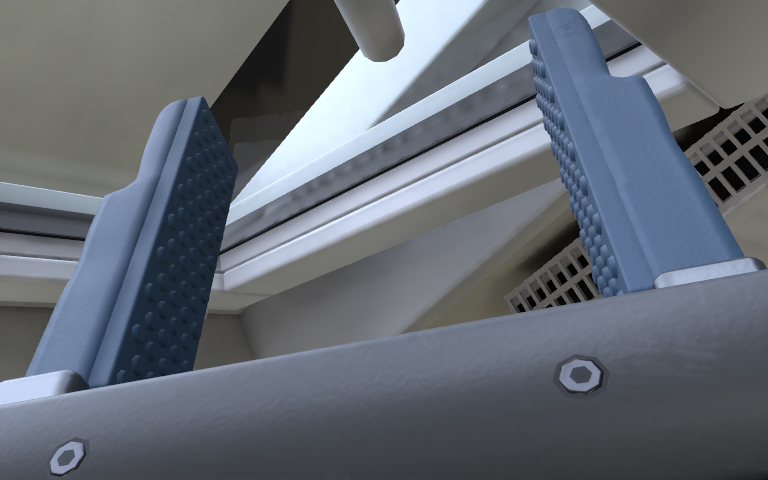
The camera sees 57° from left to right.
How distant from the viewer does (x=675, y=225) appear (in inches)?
3.51

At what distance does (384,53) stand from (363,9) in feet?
0.09

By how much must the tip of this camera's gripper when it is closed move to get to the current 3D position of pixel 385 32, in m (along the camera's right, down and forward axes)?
(0.003, -0.030, 0.055)

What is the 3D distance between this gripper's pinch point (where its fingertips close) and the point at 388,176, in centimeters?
38.3

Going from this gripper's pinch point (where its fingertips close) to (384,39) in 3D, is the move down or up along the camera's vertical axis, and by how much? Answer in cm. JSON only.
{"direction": "up", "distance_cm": 2.9}

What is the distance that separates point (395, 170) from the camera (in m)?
0.53

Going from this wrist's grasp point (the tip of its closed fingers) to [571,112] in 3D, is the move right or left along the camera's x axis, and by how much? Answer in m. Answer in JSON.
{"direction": "right", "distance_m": 0.032}

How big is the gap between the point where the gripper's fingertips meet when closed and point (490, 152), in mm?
333

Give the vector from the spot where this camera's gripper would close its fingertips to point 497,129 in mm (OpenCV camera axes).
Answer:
(78, -43, 322)

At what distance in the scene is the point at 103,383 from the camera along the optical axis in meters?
0.10

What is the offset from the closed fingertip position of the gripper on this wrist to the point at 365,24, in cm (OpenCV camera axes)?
(-0.3, -3.0, 4.8)

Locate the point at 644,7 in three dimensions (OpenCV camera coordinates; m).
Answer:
(0.112, -0.100, 0.307)

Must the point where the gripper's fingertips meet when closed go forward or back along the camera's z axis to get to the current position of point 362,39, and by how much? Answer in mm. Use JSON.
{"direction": "forward", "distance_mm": 57}

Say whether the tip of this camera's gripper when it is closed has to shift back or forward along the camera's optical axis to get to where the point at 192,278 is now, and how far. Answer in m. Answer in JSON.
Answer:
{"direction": "back", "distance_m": 0.025}

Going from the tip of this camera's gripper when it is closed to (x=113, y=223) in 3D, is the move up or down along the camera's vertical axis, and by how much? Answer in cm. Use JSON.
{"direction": "down", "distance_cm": 2.8}

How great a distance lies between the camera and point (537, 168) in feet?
1.56

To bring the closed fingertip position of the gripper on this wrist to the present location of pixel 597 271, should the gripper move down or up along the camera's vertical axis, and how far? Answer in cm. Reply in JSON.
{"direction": "down", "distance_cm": 3.5}

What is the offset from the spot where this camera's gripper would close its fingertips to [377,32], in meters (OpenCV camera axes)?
(0.001, -0.029, 0.053)
